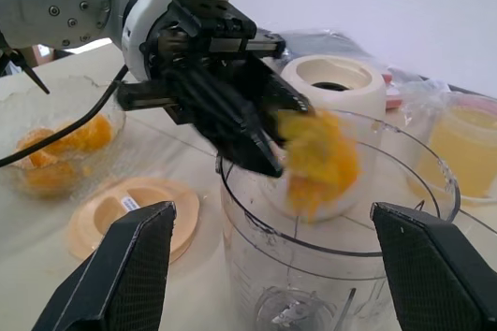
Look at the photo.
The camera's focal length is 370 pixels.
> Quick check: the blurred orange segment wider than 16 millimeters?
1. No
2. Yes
2
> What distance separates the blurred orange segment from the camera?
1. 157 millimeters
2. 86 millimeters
1
